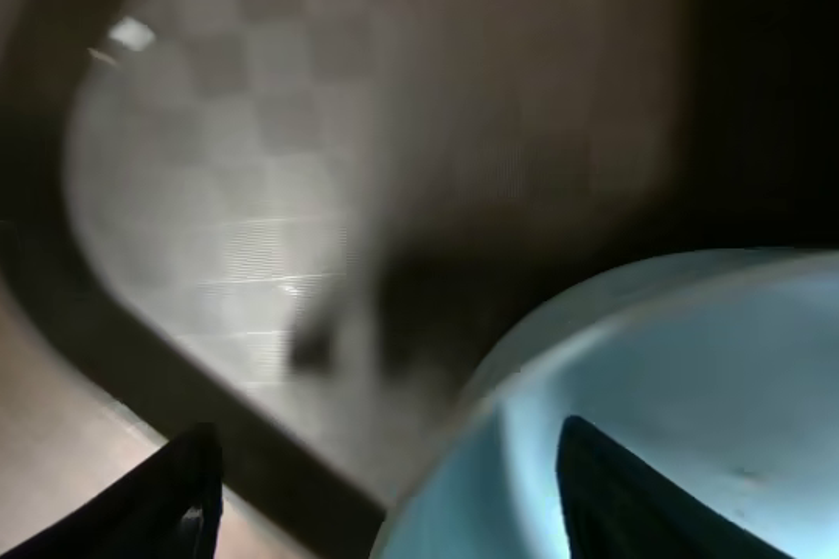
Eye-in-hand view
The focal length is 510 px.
Work out how much the end effector should move sideways and vertically to point at the bowl @ 707,390. Give it in centimeters.
Answer:
6.5 right, 0.7 up
Work out how much the end effector should move sideways and vertically to point at the brown tray @ 210,216. Give it in centimeters.
Answer:
4.0 left, 3.7 up
The bowl @ 707,390 — how far ahead of the fingertips along the approach axis in centimeters? Just the number.
Answer:
1.3
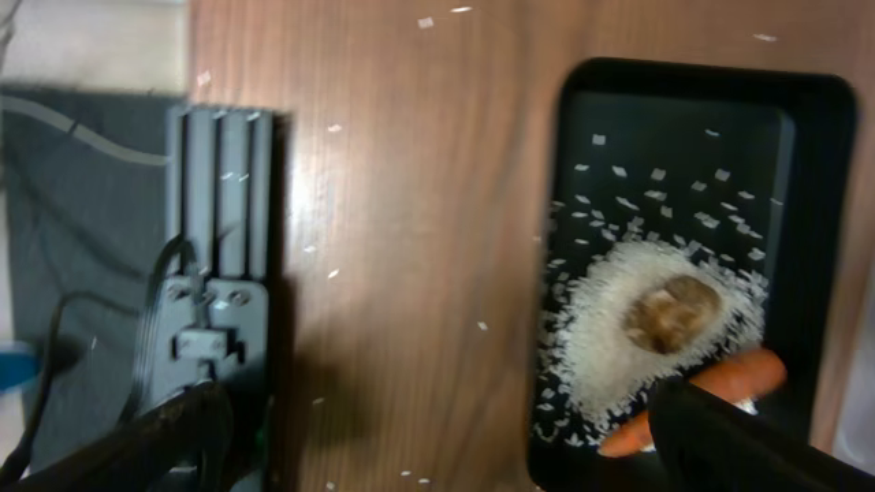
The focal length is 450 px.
Work out how much the end effector should move sideways and vertically to point at the black tray @ 805,111. Give it in centimeters.
Answer:
24.0 right, 2.5 up
The black tray @ 805,111 — how far ahead of the fingertips along the approach axis in centimeters? Just the number.
Answer:
22.8
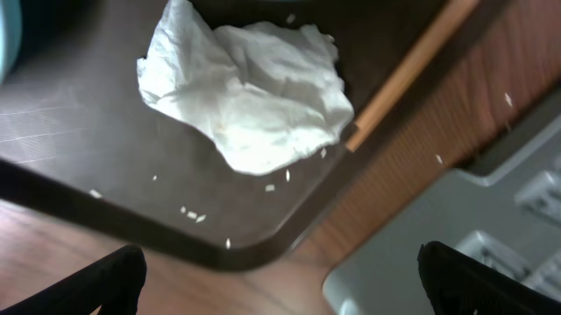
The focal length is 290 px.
Work out how much the end effector should move sideways and vertically to point at the crumpled white paper @ 253,96. Give it in centimeters.
Answer:
1.5 left, 3.4 up
The brown tray @ 263,255 — how far ahead of the fingertips along the approach axis in centimeters? Just the number.
Answer:
9.0
